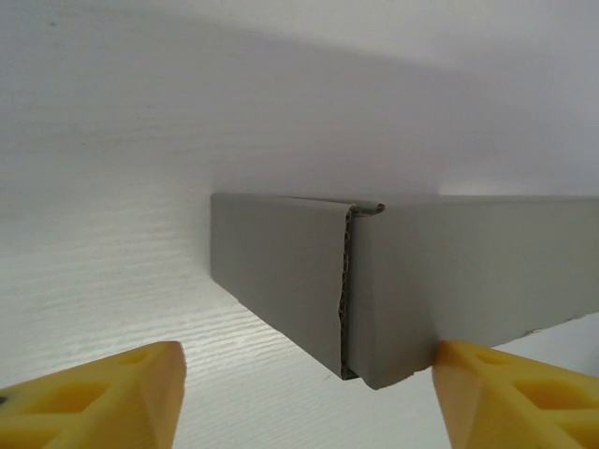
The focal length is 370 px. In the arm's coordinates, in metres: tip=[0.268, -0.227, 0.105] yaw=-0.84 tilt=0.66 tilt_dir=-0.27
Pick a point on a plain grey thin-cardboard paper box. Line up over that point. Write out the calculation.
Plain grey thin-cardboard paper box: pixel (365, 285)
Where the gripper would land: (304, 360)
Gap right in the image: about 0.007 m
Gap up in the image: about 0.022 m
Image right, in the arm's axes = (cos(yaw), sin(yaw)) = (cos(-0.84), sin(-0.84)) = (0.667, -0.745)
Image up, in the arm's axes = (-sin(yaw), cos(yaw)) = (0.745, 0.667)
Move = gap right * image right + gap up * image up = 0.007 * (0.667, -0.745) + 0.022 * (0.745, 0.667) = (0.021, 0.009) m
Target = tip + move = (0.268, -0.227) + (0.021, 0.009) = (0.289, -0.218) m
Length of the move = sqrt(0.021^2 + 0.009^2) = 0.023 m
Already lined up (within 0.02 m)? 0.023 >= 0.02, so no
